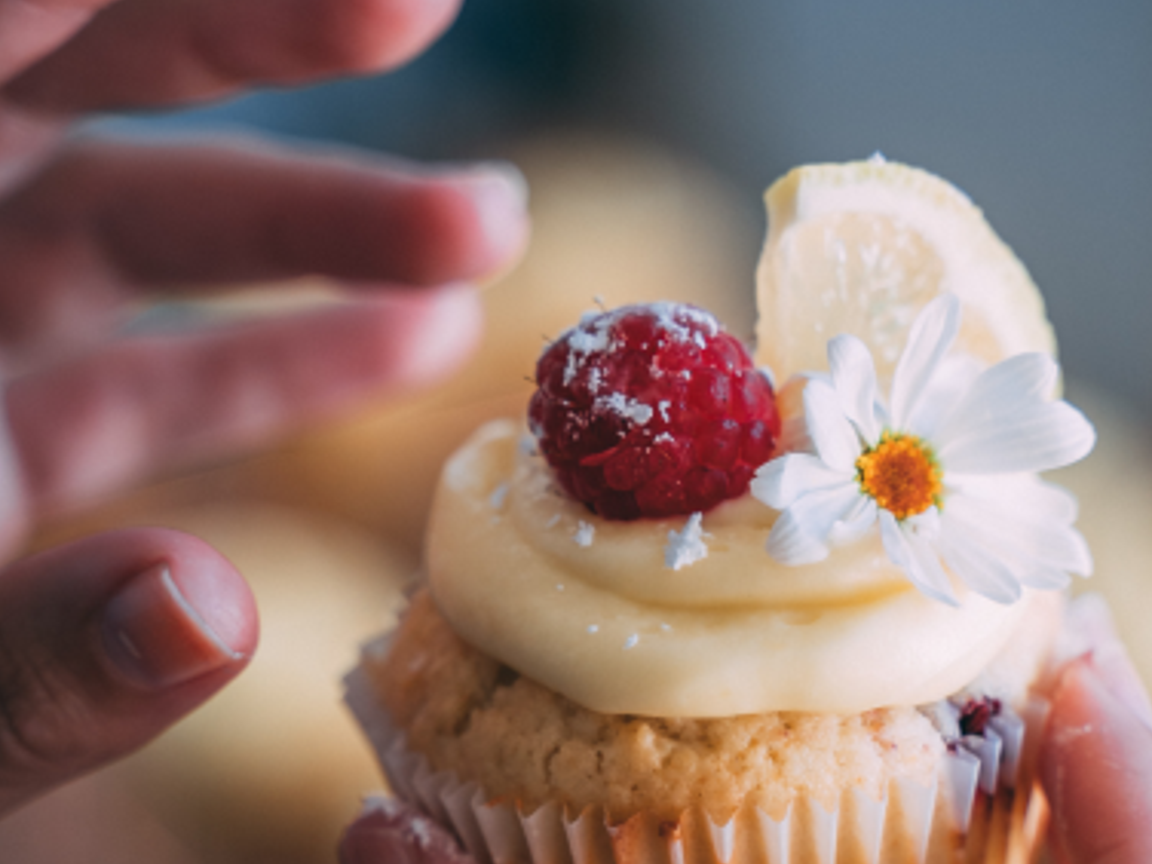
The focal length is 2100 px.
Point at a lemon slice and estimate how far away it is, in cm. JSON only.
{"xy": [883, 268], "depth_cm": 19.3}
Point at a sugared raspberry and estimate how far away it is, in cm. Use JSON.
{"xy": [654, 412], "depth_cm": 18.5}
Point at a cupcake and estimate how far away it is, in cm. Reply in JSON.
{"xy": [755, 648], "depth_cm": 18.9}
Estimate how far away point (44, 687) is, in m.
0.18
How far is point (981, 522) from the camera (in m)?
0.18
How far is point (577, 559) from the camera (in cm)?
19.3
